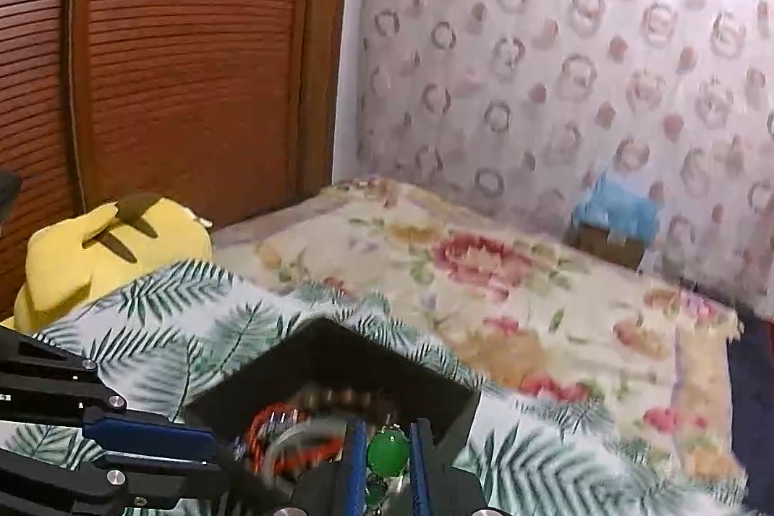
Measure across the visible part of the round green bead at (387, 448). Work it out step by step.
Real size ≈ 1.5 cm
Edge pixels: (387, 428), (387, 478)
Size in pixels = 478 − 428 = 50 px
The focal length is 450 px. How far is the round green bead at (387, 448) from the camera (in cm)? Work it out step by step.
Distance = focal length × real size ÷ size in pixels = 450 × 1.5 ÷ 50 = 13.5 cm
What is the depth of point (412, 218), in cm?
131.4
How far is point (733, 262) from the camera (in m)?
1.514
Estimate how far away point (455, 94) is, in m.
1.886
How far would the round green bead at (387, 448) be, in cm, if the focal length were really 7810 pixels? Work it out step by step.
Distance = focal length × real size ÷ size in pixels = 7810 × 1.5 ÷ 50 = 234.3 cm
